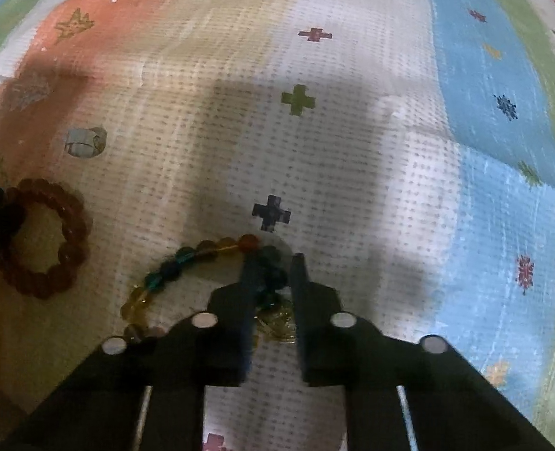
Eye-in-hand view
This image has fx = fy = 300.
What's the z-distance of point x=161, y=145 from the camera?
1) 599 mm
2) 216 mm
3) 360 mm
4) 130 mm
4)
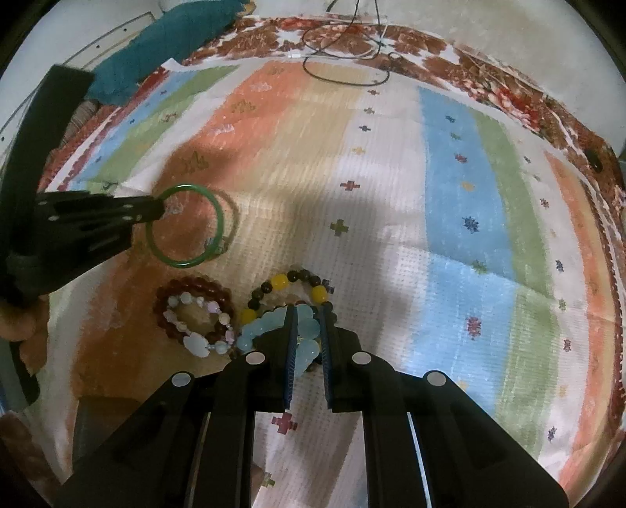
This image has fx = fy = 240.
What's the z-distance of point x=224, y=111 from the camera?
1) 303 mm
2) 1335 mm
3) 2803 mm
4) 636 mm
1)
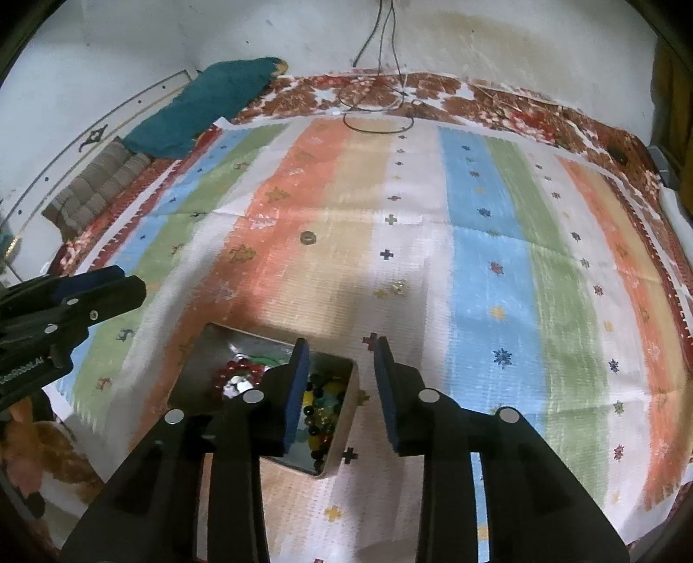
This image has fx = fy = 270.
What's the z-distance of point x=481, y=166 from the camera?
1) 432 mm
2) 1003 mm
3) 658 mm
1)
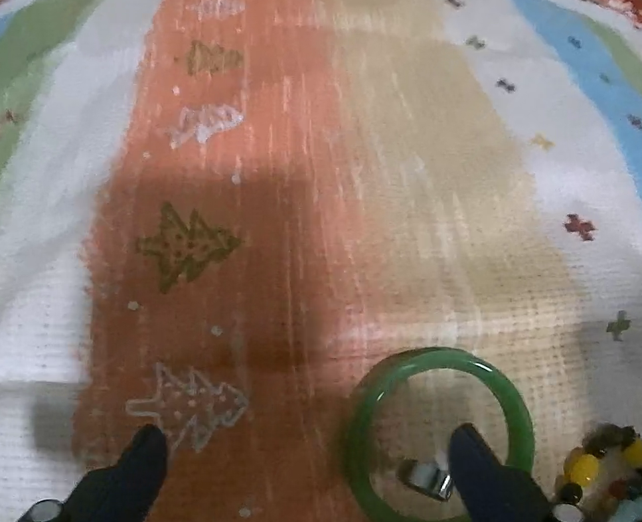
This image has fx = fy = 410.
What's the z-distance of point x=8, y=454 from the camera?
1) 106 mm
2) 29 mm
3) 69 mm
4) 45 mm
1)
